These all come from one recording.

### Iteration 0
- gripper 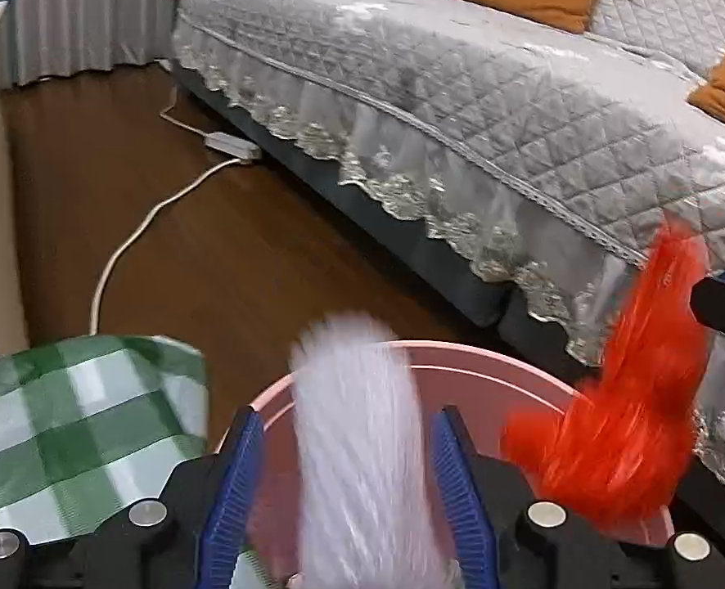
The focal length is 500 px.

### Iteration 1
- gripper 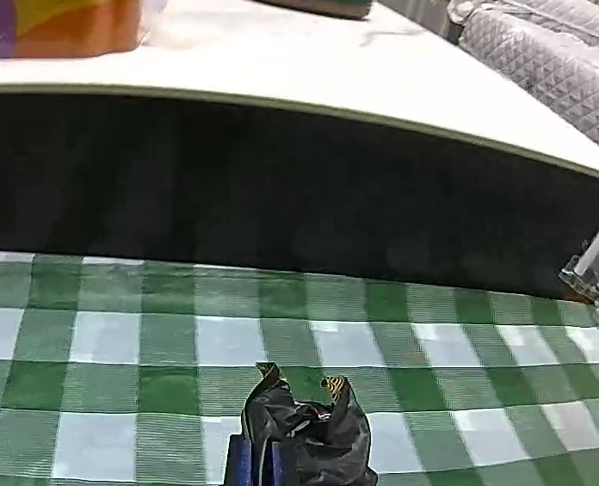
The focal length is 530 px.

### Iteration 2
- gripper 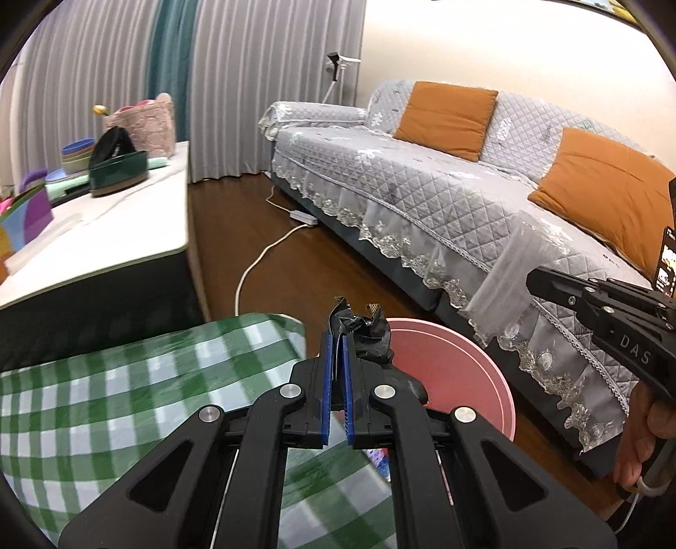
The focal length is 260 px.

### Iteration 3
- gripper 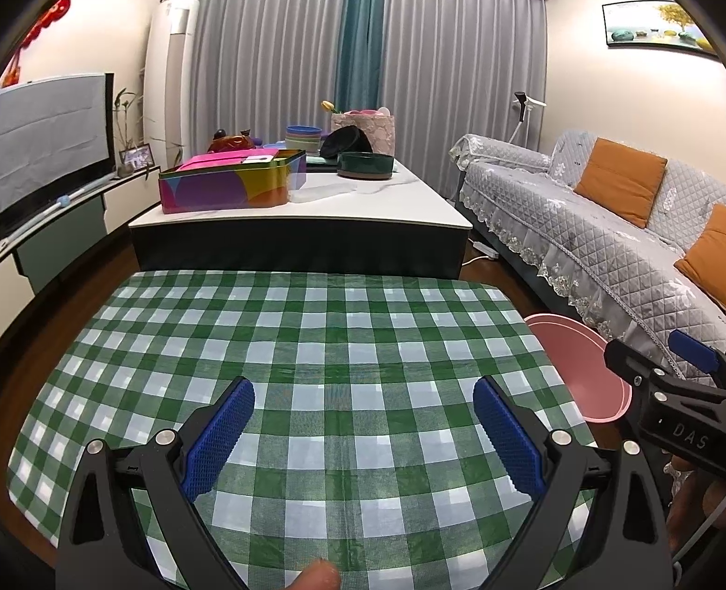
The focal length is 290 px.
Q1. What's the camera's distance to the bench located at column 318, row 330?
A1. The bench located at column 318, row 330 is at a depth of 34.4 cm.

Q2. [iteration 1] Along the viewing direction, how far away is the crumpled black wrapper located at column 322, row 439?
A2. The crumpled black wrapper located at column 322, row 439 has a depth from the camera of 14.0 cm.

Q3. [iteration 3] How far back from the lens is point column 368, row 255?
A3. The depth at point column 368, row 255 is 43.2 cm.

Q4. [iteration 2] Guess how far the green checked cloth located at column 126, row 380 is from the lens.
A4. In camera coordinates, the green checked cloth located at column 126, row 380 has a depth of 17.9 cm.

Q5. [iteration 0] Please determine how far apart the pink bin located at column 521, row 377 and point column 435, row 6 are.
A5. Straight-line distance, the pink bin located at column 521, row 377 to point column 435, row 6: 78.1 cm.

